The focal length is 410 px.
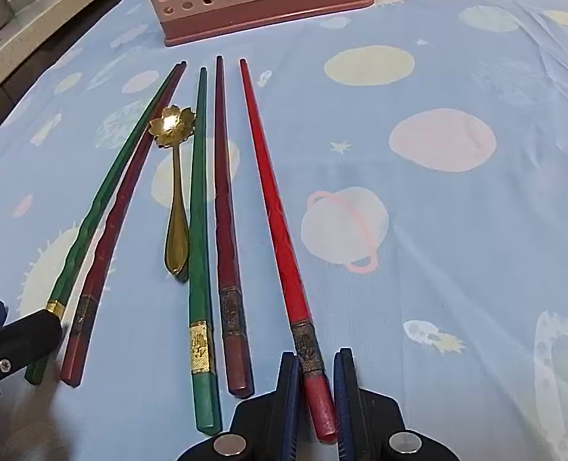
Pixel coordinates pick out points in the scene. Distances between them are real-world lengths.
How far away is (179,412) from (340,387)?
0.200ft

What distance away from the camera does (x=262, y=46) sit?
10.88 inches

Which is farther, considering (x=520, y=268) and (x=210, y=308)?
(x=210, y=308)

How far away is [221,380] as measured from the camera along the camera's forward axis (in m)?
0.130

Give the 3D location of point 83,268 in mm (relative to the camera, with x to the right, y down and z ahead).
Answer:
(-98, 16, 181)

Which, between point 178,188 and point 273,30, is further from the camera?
point 273,30

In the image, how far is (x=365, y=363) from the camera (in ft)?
0.396

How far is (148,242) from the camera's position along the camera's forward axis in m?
0.179

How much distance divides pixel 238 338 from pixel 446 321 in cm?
7.0

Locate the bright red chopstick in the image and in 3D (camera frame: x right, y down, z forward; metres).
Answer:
[280,232], at (-0.001, 0.001, 0.159)

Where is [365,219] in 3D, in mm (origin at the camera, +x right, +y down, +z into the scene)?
(31, -5, 156)

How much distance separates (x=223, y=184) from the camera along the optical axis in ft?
0.609

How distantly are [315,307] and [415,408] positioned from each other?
1.91 inches

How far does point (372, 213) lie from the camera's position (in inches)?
6.16

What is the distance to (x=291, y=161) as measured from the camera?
18.7 centimetres

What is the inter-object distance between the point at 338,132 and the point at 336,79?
0.051 metres

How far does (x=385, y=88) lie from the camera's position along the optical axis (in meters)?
0.207

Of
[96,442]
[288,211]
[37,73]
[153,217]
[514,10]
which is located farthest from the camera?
[37,73]
